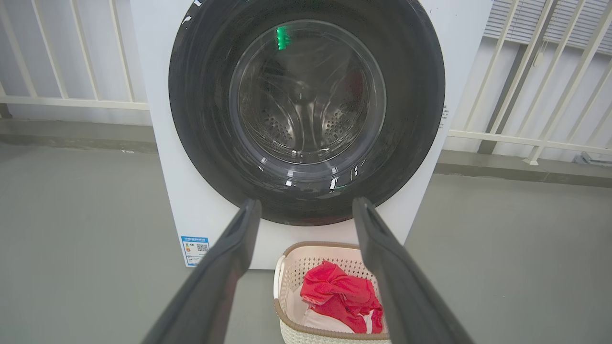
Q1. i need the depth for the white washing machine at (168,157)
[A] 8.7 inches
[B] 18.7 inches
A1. B

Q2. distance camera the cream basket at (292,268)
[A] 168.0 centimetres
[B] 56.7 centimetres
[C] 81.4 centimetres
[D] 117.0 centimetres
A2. B

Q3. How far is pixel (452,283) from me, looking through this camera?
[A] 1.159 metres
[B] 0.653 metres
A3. B

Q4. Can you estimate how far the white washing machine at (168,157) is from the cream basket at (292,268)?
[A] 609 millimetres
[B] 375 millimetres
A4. B

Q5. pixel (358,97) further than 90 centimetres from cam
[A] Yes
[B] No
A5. B

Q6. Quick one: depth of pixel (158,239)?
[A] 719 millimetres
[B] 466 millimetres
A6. A

